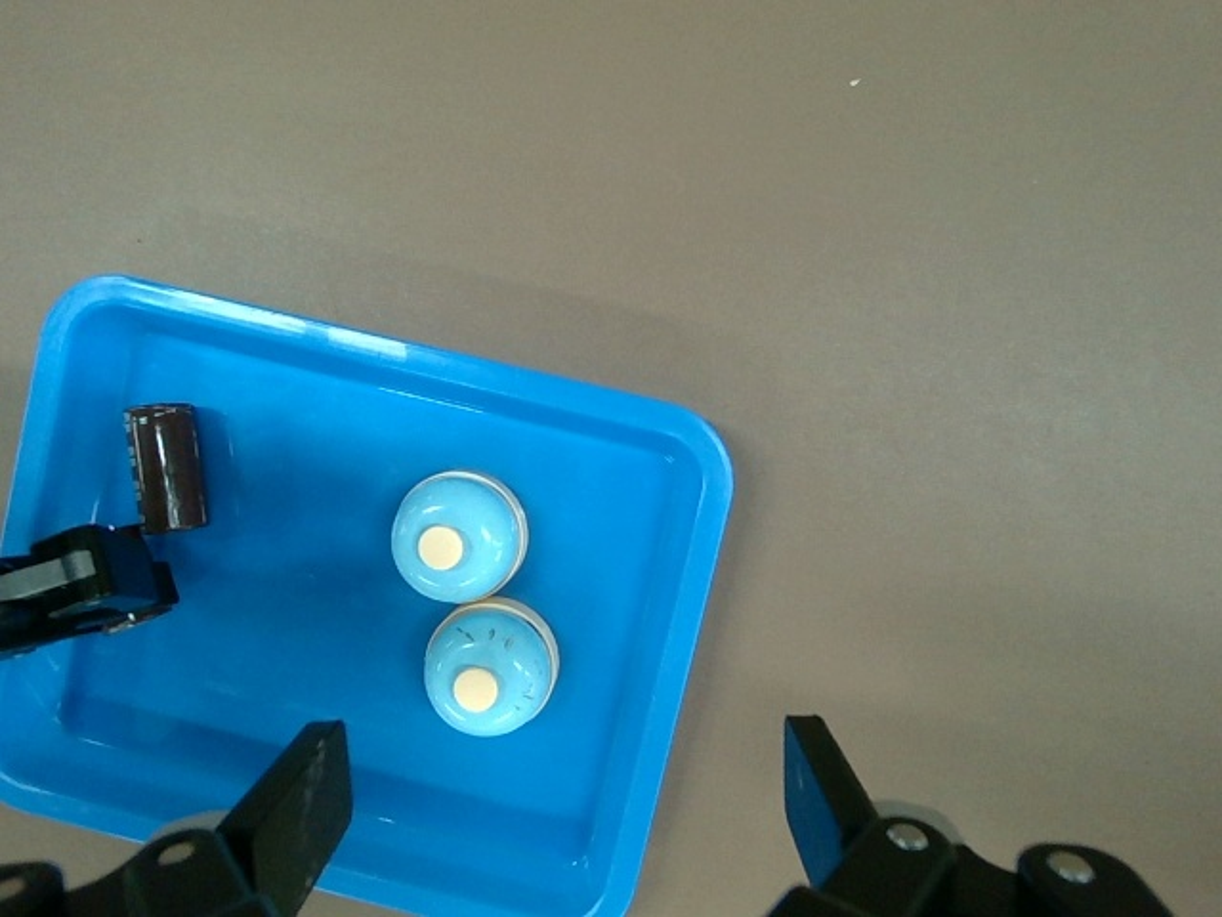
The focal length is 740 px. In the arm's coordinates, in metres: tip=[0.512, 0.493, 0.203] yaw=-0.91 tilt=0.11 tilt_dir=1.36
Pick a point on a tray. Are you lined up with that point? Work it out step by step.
Tray: pixel (134, 730)
Going straight down, the gripper lands at: (620, 571)
Gap right in the picture ~ -0.255 m
Gap up in the picture ~ -0.085 m
Picture right, in the arm's axes = (cos(yaw), sin(yaw)) = (cos(-0.91), sin(-0.91)) = (0.614, -0.790)
Picture up, in the arm's axes = (-sin(yaw), cos(yaw)) = (0.790, 0.614)
Move = gap right * picture right + gap up * picture up = -0.255 * (0.614, -0.790) + (-0.085) * (0.790, 0.614) = (-0.224, 0.149) m
New position = tip + move = (0.512, 0.493) + (-0.224, 0.149) = (0.288, 0.642) m
Length of the move = sqrt((-0.224)**2 + 0.149**2) = 0.269 m
Lined up (within 0.02 m)? 0.269 >= 0.02, so no
